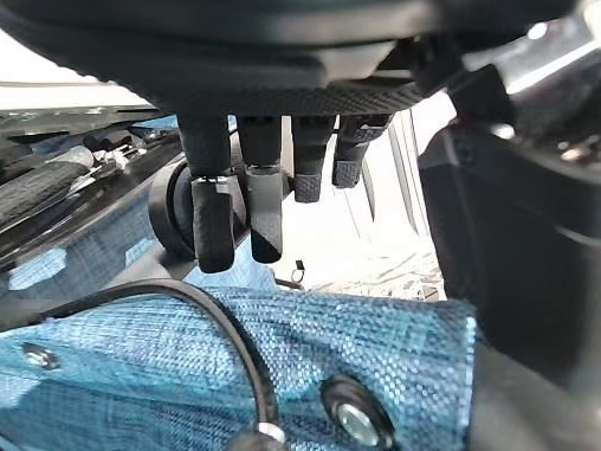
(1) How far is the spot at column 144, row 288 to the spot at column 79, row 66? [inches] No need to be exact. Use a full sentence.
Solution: The distance separating the spot at column 144, row 288 and the spot at column 79, row 66 is roughly 3 in.
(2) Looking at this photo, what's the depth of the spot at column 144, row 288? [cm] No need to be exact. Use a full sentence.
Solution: Looking through the camera, the spot at column 144, row 288 is about 13 cm away.
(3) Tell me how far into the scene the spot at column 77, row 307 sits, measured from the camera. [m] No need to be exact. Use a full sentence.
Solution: Relative to the camera, the spot at column 77, row 307 sits at a depth of 0.14 m.
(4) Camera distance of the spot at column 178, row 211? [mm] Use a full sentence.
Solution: The range from the camera to the spot at column 178, row 211 is 164 mm.
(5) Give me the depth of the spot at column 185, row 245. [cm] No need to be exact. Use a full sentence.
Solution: The spot at column 185, row 245 appears at a camera distance of 17 cm.
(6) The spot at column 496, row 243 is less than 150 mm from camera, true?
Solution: Yes.
